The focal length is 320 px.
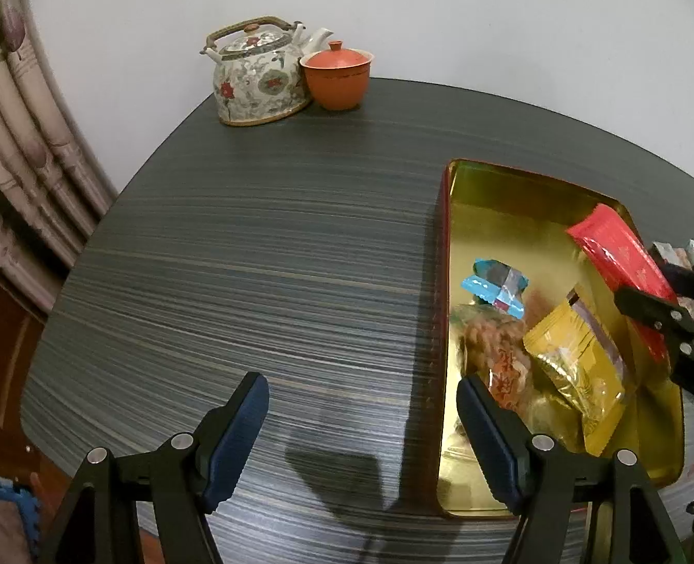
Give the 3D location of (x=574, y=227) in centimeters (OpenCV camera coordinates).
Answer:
(14.4, -3.6, 16.3)

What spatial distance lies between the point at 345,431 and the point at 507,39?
0.516 metres

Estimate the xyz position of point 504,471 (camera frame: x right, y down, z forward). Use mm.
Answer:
(40, 49, 64)

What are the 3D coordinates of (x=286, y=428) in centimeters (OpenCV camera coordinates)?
(-3.7, 8.7, 17.4)

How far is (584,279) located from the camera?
215mm

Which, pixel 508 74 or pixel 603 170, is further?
pixel 508 74

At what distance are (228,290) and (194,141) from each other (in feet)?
0.827

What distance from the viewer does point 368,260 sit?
0.236m

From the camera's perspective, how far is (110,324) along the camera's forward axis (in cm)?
21.7

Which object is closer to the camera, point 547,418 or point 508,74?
point 547,418

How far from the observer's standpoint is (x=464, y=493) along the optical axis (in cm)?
14.3

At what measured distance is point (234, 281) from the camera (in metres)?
0.232

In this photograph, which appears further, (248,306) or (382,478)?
(248,306)

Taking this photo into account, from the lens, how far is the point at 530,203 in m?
0.237

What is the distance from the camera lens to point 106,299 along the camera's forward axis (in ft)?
0.757

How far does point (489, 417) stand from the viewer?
0.081m

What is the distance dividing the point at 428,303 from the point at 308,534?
0.553ft

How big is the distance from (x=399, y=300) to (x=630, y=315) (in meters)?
0.158

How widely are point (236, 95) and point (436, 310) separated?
33.5cm

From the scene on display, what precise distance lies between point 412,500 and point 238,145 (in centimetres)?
37.9

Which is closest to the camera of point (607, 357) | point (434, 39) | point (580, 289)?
point (607, 357)

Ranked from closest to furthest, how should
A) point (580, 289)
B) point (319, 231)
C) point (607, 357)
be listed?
1. point (607, 357)
2. point (580, 289)
3. point (319, 231)

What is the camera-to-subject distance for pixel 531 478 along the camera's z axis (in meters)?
0.058
